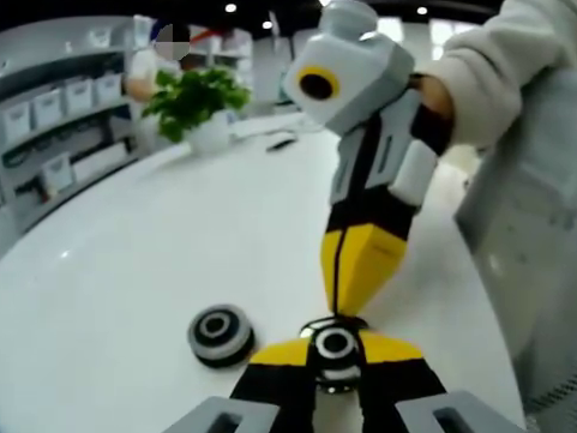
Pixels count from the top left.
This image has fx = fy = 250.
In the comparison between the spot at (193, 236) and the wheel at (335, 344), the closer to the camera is the wheel at (335, 344).
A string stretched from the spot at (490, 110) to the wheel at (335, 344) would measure 0.21 m.
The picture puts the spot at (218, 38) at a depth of 3.04 m.
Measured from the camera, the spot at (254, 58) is 4.51 m away.
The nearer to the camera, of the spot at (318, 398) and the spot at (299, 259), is the spot at (318, 398).
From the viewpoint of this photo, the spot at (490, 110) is 0.15 m away.
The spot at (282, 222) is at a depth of 0.29 m.
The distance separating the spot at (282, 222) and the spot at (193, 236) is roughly 0.11 m.
